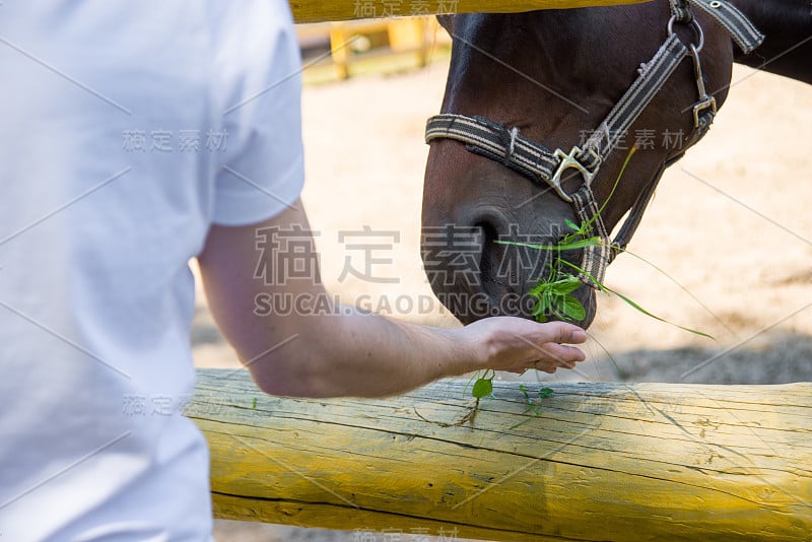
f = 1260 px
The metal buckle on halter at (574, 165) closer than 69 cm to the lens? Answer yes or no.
no

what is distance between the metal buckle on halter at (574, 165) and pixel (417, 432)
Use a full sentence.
From the metal buckle on halter at (574, 165) to pixel (417, 432) it is 33.5 cm.

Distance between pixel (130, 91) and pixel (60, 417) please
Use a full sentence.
The Euclidean distance from pixel (130, 91) to pixel (60, 417) measures 21.5 cm.

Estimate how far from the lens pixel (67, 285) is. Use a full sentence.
Pixel (67, 285) lies at roughly 80.0 cm from the camera.

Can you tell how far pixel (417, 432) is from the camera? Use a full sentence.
The z-distance from the camera to pixel (417, 432) is 131.1 cm.

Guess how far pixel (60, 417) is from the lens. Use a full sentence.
Pixel (60, 417) appears at a camera distance of 81.8 cm.

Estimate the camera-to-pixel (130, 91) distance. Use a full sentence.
The z-distance from the camera to pixel (130, 91) is 79.1 cm.

